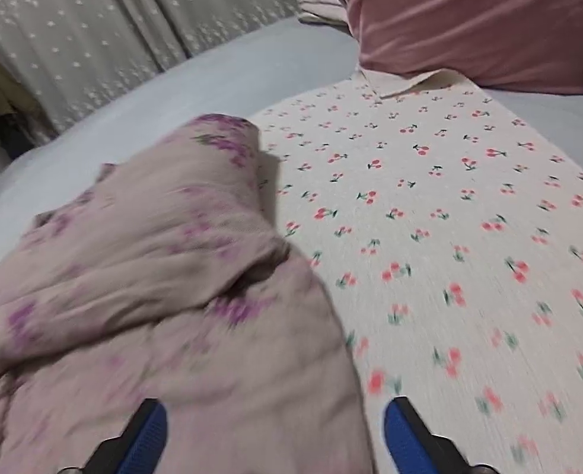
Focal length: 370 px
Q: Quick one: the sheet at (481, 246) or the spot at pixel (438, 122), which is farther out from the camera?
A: The spot at pixel (438, 122)
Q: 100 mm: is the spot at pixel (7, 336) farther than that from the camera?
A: Yes
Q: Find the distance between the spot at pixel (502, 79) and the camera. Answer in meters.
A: 0.334 m
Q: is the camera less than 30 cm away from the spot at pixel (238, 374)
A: Yes
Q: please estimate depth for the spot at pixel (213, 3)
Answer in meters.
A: 1.771 m
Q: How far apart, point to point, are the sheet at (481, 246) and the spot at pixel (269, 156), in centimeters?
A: 24.0 cm
